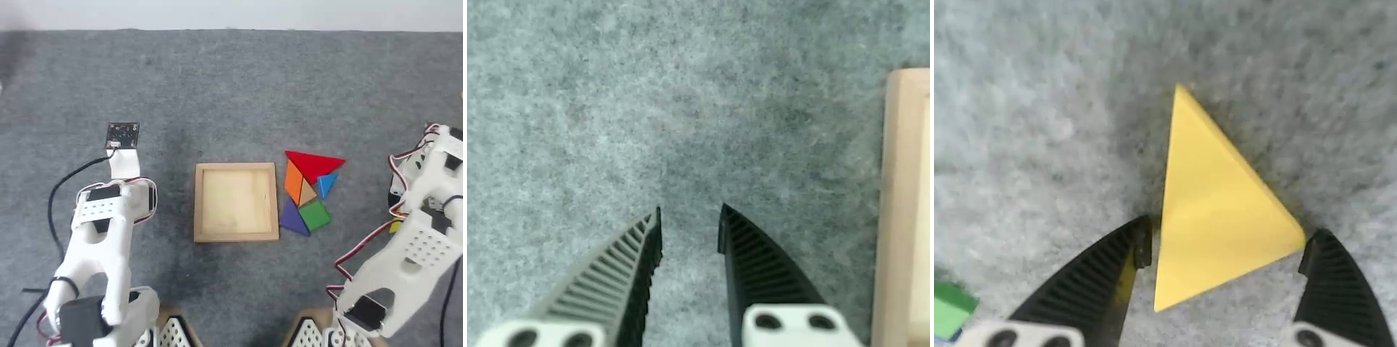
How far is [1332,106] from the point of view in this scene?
9.1cm

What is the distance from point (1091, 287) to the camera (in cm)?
8.9

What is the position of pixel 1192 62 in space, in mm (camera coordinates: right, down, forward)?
(5, -29, 85)

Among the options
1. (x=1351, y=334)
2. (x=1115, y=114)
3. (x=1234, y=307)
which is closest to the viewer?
(x=1351, y=334)

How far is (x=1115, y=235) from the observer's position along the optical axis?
10.8 centimetres

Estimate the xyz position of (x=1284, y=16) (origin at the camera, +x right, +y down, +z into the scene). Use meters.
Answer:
(0.027, -0.037, 0.078)

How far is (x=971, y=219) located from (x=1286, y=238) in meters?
0.12

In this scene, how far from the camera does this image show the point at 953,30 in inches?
3.27

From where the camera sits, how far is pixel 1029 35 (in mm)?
83

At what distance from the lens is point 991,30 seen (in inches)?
3.27

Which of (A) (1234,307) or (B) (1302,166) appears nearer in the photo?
(B) (1302,166)

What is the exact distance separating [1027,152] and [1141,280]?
73mm

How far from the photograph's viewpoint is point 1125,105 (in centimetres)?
9.4

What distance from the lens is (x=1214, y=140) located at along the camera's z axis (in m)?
0.09

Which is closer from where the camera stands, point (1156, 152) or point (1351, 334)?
point (1351, 334)

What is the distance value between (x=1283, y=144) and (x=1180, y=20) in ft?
0.15

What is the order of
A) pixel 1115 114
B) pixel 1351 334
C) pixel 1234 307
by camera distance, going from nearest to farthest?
pixel 1351 334 → pixel 1115 114 → pixel 1234 307

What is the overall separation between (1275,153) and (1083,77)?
2.39 inches

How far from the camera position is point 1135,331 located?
168 millimetres

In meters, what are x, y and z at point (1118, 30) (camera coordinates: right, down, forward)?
(-0.013, -0.036, 0.082)

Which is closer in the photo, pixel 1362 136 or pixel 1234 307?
pixel 1362 136

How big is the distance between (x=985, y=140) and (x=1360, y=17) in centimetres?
10.9
